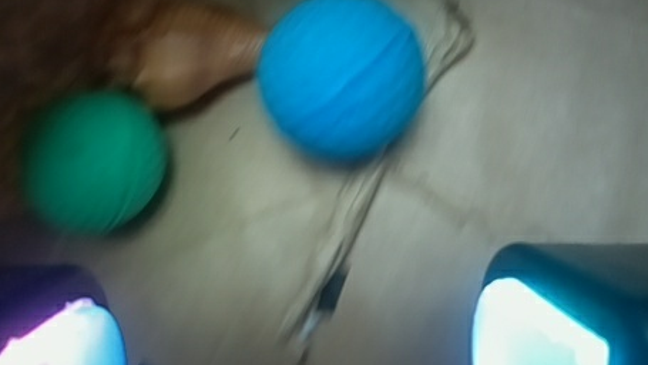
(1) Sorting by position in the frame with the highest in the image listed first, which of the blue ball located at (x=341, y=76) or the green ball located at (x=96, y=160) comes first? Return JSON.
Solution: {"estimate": "the blue ball"}
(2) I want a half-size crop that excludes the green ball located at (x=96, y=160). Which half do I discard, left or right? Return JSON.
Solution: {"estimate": "left"}
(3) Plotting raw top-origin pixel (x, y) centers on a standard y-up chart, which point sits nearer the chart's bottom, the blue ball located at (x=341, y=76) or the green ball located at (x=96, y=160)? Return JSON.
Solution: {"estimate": "the blue ball"}
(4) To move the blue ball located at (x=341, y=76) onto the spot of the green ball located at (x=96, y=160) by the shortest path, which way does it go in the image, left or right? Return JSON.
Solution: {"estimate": "left"}
